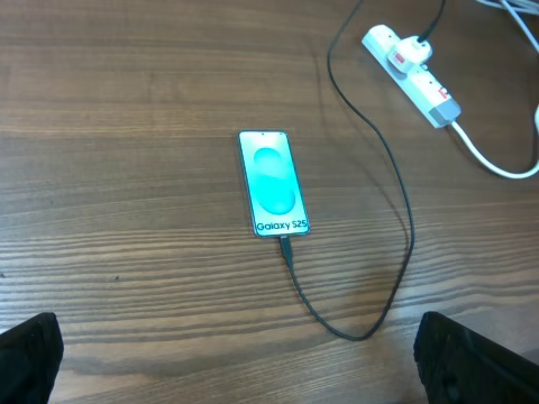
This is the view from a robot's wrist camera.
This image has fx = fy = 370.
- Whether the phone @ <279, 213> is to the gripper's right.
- yes
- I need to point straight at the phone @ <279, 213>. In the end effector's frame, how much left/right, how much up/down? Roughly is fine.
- right by 5 cm / down by 13 cm
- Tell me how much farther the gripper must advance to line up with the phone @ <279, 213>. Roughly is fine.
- 32 cm
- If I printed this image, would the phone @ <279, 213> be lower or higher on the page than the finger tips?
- higher
